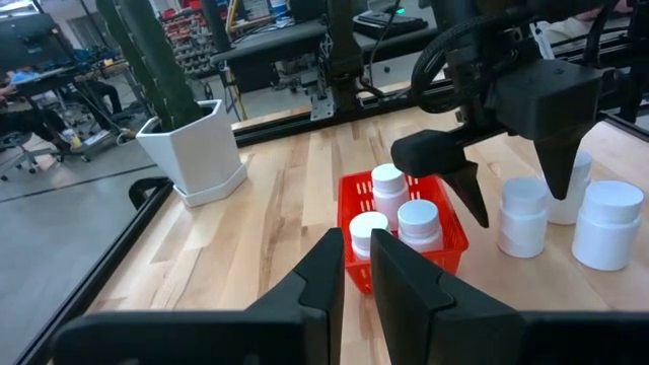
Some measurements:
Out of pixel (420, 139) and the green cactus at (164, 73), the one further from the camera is the green cactus at (164, 73).
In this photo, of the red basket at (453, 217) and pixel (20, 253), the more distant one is pixel (20, 253).
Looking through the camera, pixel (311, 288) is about 0.066m away.
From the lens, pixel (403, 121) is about 0.635m away.
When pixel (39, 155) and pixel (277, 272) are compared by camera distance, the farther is pixel (39, 155).
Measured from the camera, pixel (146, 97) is 0.508m away.
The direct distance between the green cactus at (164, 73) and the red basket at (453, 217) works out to 0.448m.
